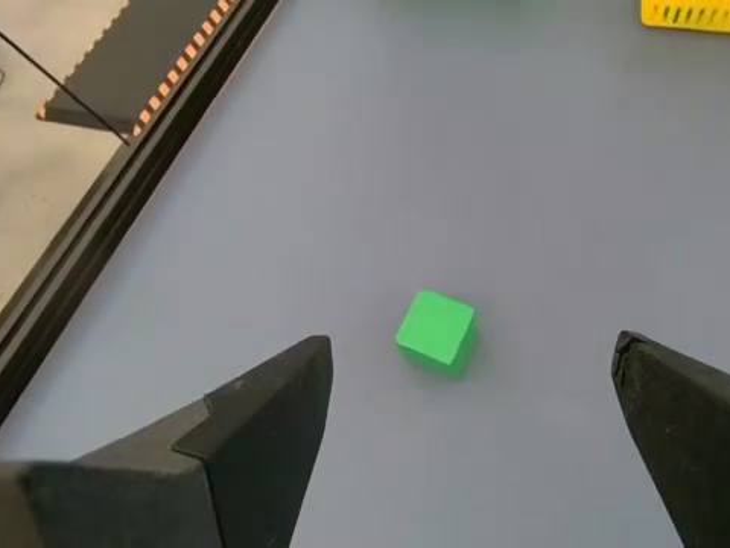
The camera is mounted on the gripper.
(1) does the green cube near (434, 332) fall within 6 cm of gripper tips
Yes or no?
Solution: no
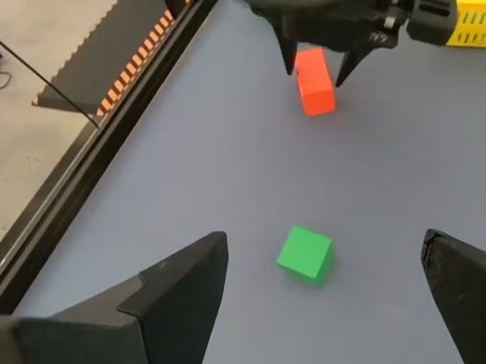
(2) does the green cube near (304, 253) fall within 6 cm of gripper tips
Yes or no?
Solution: no
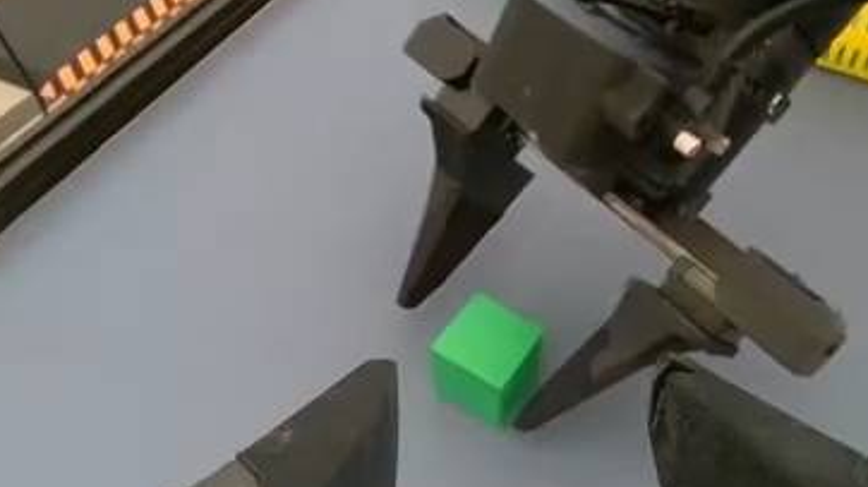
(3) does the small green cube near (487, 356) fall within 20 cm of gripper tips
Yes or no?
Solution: yes
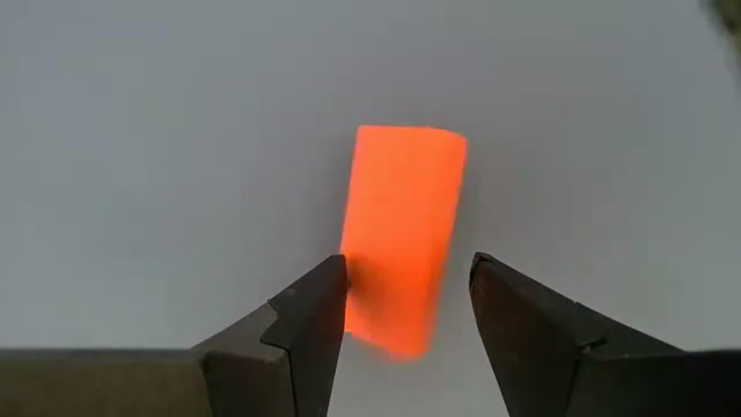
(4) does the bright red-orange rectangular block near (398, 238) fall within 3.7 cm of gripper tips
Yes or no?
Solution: yes
